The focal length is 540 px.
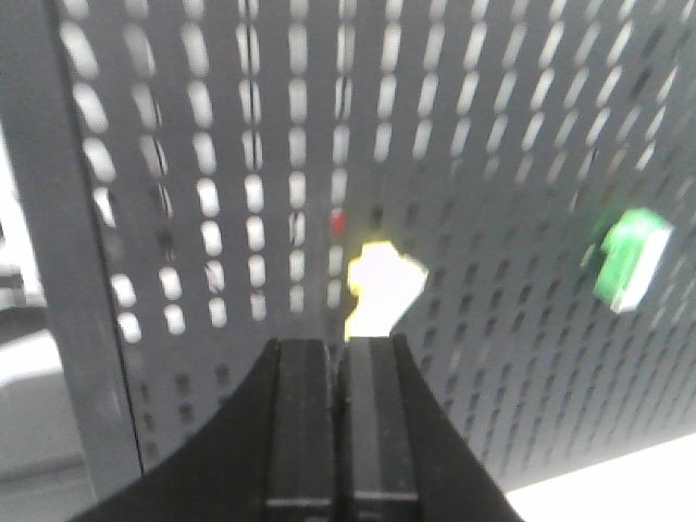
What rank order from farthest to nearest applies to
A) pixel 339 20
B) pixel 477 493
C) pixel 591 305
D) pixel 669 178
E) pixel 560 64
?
pixel 591 305 → pixel 669 178 → pixel 560 64 → pixel 339 20 → pixel 477 493

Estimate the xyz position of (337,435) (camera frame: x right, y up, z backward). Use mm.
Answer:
(0, -31, -83)

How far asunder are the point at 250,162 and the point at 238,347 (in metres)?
0.079

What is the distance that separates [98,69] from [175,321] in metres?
0.095

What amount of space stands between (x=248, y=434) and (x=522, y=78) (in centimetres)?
17.7

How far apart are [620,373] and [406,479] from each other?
29.8cm

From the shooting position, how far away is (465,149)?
21.1 cm

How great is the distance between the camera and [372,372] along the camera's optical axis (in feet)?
0.312

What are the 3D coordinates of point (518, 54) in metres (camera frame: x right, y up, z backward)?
(0.068, 0.068, -0.200)

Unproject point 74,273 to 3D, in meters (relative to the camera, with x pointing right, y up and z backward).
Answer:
(-0.091, -0.013, -0.189)

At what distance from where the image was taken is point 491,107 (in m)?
0.206

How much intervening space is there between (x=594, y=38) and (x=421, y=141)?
78 mm

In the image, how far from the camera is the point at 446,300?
0.245 metres

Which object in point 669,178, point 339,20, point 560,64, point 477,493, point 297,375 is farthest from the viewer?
point 669,178

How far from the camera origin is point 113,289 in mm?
195

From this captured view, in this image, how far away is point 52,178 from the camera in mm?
174

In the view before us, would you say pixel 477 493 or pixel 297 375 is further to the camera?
pixel 297 375

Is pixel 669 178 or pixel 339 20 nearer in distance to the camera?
pixel 339 20

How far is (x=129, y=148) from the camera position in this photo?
0.175 m

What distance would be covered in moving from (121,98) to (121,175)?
0.025 metres

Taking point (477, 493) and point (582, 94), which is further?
point (582, 94)

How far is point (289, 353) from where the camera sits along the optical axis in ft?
0.324

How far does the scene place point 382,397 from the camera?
8.9cm
